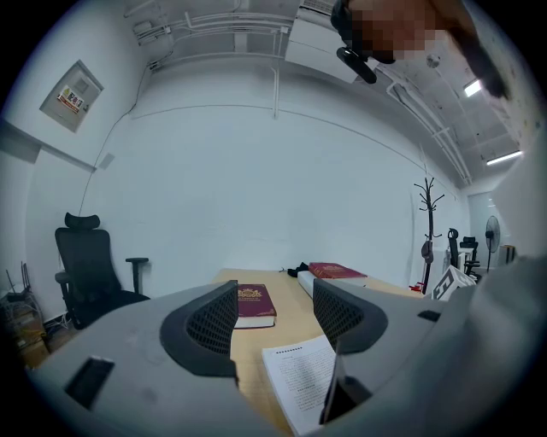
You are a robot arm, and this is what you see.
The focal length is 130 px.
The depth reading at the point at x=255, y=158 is 90.4 cm.
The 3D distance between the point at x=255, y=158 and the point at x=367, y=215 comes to 108.5 cm.
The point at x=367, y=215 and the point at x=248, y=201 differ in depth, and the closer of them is the point at x=248, y=201.
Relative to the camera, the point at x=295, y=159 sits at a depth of 95.5 cm.
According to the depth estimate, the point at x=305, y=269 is 85.1 cm from the camera.
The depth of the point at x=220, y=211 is 83.8 cm.
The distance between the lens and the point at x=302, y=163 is 96.1 cm.
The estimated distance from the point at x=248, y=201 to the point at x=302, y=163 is 51.2 cm.
